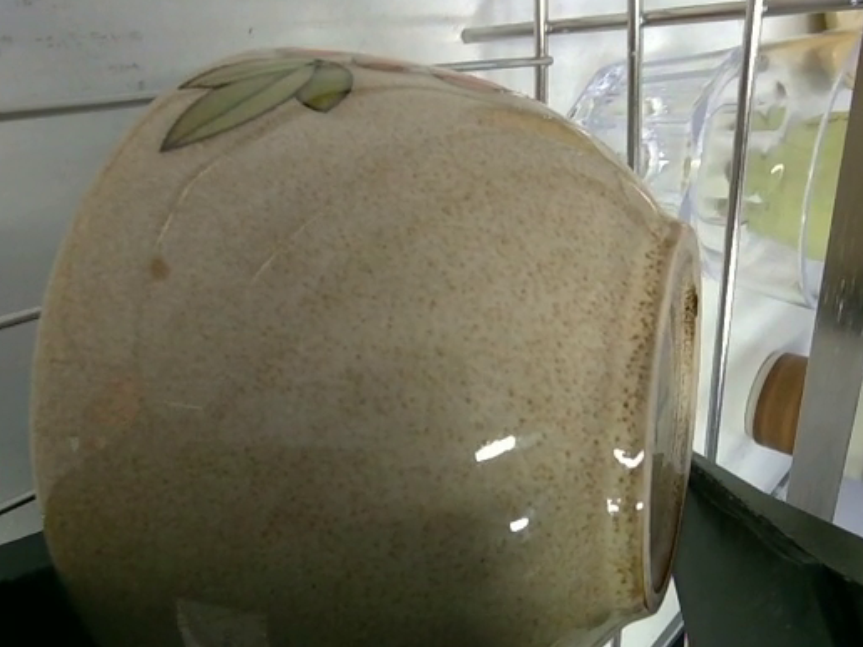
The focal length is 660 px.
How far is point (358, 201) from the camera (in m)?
0.067
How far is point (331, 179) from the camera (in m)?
0.067
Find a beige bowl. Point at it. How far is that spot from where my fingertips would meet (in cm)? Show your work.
Where the fingertips would meet: pixel (468, 455), depth ≈ 14.9 cm
Beige bowl: pixel (368, 348), depth ≈ 6.5 cm
Forward = object depth - fingertip depth = 6.5 - 14.9 = -8.4 cm
Right of the fingertips ≈ -0.7 cm
Down from the fingertips ≈ -2.1 cm
Total distance = √(forward² + right² + down²) = √((-8.4)² + (-0.7)² + (-2.1)²) = 8.7 cm
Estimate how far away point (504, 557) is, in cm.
7.1
